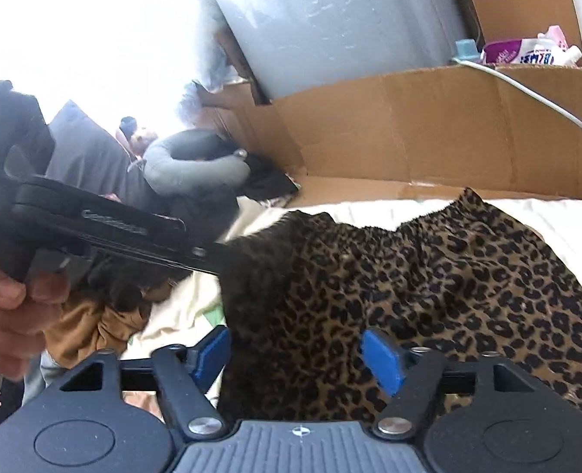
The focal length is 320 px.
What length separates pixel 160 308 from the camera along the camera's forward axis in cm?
56.3

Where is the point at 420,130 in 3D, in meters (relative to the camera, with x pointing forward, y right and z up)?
(0.518, 0.227, 0.191)

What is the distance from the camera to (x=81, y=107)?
0.71 metres

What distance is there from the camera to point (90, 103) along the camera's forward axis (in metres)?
0.73

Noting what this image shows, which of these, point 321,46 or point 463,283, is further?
point 321,46

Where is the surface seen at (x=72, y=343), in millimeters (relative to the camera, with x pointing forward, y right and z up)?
(474, -408, -189)

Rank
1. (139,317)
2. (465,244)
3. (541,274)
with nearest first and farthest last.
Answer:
(541,274)
(465,244)
(139,317)

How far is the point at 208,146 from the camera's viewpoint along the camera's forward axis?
82.8 centimetres

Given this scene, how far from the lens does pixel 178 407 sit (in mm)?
61

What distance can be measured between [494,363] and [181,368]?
0.288ft

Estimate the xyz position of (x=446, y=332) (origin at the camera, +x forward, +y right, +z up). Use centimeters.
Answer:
(30.8, 16.7, -10.1)

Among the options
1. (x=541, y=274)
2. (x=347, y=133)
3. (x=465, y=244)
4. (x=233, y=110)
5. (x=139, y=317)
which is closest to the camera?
(x=541, y=274)

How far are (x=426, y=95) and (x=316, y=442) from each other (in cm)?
54.3

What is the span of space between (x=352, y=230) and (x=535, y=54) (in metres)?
0.42

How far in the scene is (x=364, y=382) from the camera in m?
0.30

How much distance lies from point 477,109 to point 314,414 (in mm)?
477

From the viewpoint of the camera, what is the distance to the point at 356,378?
0.31 metres

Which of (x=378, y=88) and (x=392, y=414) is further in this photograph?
(x=378, y=88)

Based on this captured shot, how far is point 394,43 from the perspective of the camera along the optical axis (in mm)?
484

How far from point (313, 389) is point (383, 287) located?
147 mm

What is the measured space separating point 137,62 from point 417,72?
74.7 centimetres

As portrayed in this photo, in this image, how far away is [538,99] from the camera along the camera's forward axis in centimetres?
31.0

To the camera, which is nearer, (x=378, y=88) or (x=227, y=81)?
(x=378, y=88)
